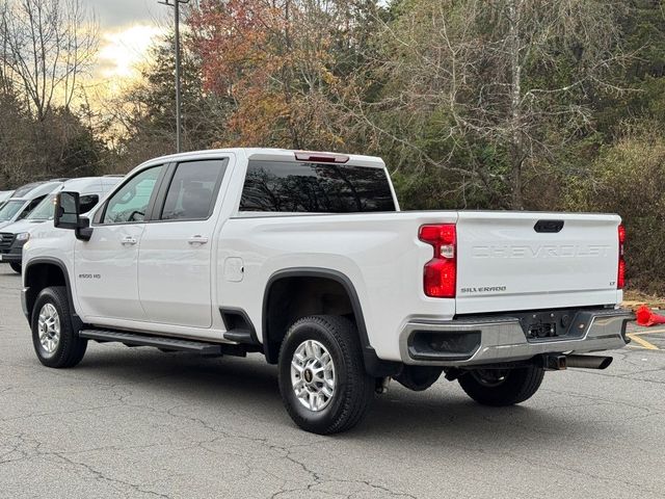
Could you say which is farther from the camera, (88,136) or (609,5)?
(88,136)

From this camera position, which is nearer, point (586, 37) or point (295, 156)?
point (295, 156)

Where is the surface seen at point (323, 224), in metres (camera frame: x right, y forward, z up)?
(-0.06, 5.87, 0.18)

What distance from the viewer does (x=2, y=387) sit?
24.7ft

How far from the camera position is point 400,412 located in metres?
6.79

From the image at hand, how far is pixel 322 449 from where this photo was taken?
18.3 ft

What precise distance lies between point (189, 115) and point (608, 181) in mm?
24600

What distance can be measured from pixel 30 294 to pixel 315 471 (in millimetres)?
5087

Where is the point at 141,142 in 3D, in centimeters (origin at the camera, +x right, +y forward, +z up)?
(-918, 4044, 513)

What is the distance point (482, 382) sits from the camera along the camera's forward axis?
702 centimetres

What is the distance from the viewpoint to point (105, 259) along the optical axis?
308 inches

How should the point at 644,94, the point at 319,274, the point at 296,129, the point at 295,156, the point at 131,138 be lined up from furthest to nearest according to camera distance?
the point at 131,138 → the point at 644,94 → the point at 296,129 → the point at 295,156 → the point at 319,274

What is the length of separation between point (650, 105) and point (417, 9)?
11817 mm

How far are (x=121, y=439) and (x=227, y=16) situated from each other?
21091 mm

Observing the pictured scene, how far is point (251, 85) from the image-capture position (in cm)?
2411

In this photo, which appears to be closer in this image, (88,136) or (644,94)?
(644,94)

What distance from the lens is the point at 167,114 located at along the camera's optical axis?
143 ft

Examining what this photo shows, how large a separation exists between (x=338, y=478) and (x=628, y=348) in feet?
21.1

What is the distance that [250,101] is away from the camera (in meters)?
22.8

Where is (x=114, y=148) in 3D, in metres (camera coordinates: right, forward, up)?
(-12.55, 48.44, 5.84)

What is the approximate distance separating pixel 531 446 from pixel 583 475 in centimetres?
70

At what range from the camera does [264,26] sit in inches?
928

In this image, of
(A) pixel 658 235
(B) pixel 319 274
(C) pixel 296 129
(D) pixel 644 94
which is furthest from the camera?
(D) pixel 644 94
